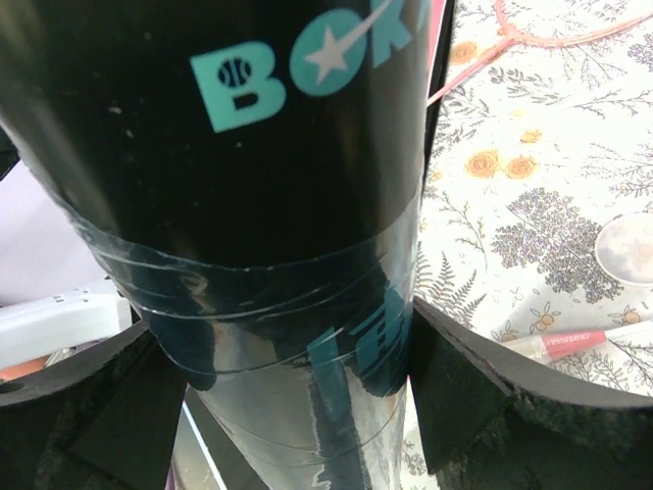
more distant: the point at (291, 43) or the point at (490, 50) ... The point at (490, 50).
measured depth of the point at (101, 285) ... 51.3 cm.
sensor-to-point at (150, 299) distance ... 7.1 cm.
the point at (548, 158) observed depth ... 46.4 cm.
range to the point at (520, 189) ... 46.5 cm.
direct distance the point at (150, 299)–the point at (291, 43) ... 4.7 cm.
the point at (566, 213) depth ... 43.1 cm.
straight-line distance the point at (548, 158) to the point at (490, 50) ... 18.5 cm.
